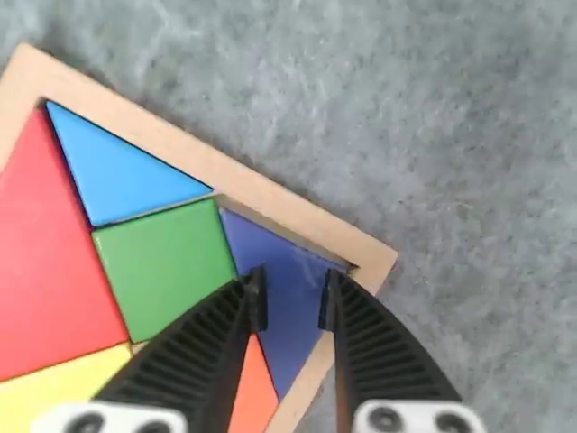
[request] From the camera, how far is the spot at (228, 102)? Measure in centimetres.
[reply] 12.3
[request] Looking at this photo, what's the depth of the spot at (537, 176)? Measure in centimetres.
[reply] 14.4
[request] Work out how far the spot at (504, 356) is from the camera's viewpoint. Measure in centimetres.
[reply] 15.6
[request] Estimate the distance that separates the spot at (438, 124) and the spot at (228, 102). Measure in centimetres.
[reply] 6.8
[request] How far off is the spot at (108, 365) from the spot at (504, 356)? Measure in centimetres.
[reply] 14.0
